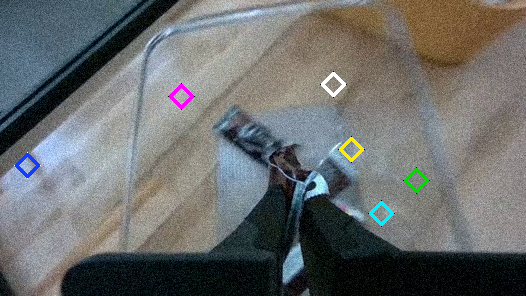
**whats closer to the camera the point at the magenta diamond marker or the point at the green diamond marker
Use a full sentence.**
Looking at the point at the magenta diamond marker and the point at the green diamond marker, the camera sits closer to the point at the green diamond marker.

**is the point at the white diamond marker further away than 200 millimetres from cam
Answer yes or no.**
yes

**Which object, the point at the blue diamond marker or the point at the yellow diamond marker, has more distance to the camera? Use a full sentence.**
Between the point at the blue diamond marker and the point at the yellow diamond marker, the object deeper in the scene is the point at the blue diamond marker.

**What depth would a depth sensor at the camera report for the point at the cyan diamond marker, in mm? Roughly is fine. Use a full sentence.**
In this image, the depth of the point at the cyan diamond marker is roughly 213 millimetres.

